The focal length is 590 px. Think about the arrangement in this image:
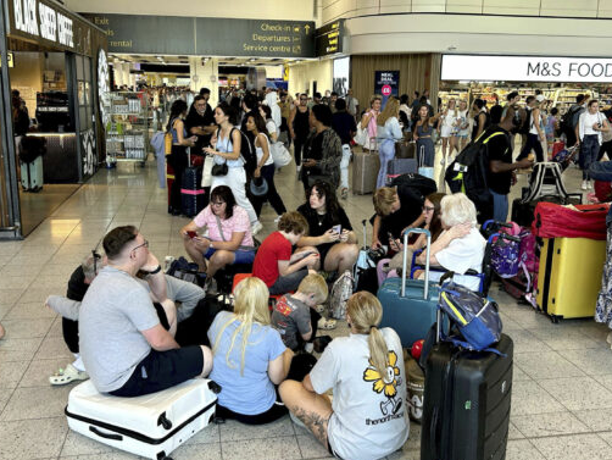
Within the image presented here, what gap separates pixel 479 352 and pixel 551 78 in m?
19.0

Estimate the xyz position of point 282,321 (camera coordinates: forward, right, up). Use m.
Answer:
(4.24, -0.17, -0.65)

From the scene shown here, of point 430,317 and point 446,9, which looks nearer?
point 430,317

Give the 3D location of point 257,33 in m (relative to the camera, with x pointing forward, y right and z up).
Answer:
(21.74, -1.78, 7.28)

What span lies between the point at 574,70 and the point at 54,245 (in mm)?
17942

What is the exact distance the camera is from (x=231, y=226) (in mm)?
5768

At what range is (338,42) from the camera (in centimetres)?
1929

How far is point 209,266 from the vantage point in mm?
5741

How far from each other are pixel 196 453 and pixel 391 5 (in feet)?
57.6

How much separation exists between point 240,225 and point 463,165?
98.1 inches

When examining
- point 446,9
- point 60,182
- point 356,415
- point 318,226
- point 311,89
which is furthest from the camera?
point 311,89

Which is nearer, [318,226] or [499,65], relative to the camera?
[318,226]

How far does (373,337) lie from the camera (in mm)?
3095

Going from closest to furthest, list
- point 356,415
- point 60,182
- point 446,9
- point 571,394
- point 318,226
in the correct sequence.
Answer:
1. point 356,415
2. point 571,394
3. point 318,226
4. point 60,182
5. point 446,9

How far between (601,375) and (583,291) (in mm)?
1061

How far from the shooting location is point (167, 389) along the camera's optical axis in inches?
136

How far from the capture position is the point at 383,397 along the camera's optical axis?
313cm

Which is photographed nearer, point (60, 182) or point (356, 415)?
point (356, 415)

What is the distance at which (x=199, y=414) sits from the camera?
3.48 metres

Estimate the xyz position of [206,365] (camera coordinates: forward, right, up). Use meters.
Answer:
(3.57, -0.59, -0.81)

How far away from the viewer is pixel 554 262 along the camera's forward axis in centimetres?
524

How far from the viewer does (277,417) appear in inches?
145

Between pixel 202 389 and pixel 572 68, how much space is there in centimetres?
1966
